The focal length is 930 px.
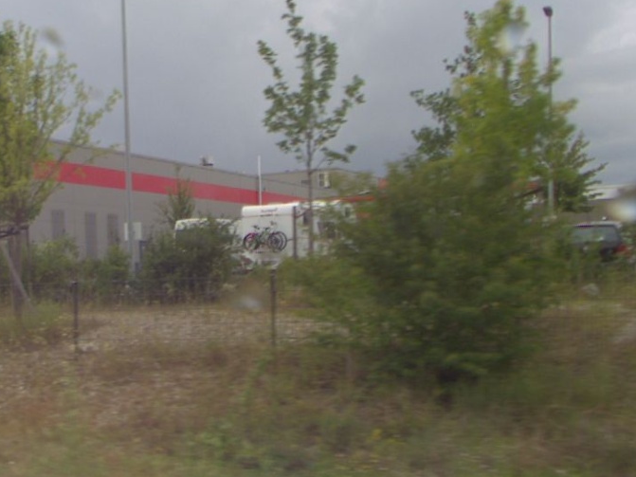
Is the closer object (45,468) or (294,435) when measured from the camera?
(45,468)

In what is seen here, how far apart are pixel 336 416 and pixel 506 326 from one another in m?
2.21

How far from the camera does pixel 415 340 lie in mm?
10729

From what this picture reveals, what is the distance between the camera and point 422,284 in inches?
433

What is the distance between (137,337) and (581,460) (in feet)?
19.1

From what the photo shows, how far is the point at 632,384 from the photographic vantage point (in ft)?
35.3

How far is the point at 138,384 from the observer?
470 inches

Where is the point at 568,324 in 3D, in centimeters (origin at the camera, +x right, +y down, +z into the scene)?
(328, 114, 1341)

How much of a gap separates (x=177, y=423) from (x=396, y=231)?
10.8ft

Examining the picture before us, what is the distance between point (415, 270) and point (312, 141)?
7.15 metres

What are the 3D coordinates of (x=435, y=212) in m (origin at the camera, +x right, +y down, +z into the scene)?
(1.33, -0.27, 11.57)

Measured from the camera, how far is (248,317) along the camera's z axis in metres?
15.5

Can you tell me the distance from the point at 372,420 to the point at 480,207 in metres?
2.60

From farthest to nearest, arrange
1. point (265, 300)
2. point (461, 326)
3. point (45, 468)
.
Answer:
point (265, 300) → point (461, 326) → point (45, 468)

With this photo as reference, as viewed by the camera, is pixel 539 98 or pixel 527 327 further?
pixel 539 98

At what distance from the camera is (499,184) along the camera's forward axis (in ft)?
36.2

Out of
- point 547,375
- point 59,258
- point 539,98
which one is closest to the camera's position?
point 547,375

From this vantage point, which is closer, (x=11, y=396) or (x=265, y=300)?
(x=11, y=396)

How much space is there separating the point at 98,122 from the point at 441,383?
7.56 m

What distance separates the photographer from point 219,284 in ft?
64.9

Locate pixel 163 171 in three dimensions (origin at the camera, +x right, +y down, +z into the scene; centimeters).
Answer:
(-944, -402, 5668)

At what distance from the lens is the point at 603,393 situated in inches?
415

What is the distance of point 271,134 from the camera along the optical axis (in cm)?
1720
